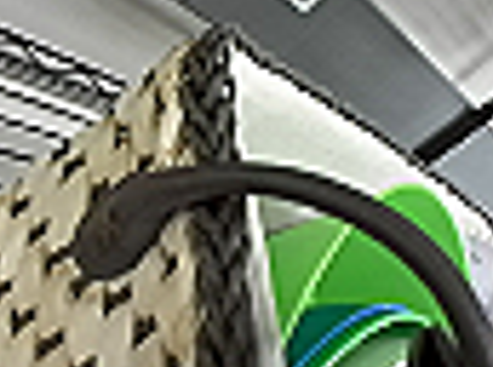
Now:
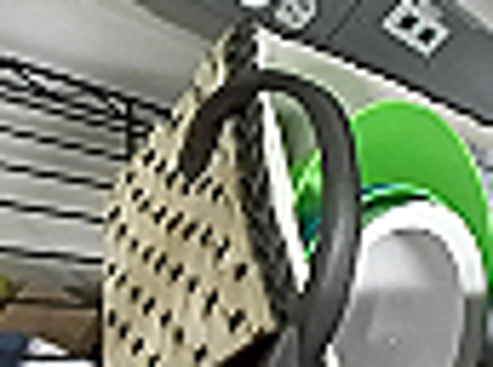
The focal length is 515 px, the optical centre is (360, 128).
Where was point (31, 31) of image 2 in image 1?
out of view
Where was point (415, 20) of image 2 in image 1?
out of view
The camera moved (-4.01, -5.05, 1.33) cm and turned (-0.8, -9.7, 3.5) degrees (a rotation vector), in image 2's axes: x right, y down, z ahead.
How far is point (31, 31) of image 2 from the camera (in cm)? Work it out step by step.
Same point in image 1: out of view, so can't triangulate
Depth by eye ≈ 41.1 cm
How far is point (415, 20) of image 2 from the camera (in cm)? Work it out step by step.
Same point in image 1: out of view, so can't triangulate
Depth by eye ≈ 47.0 cm
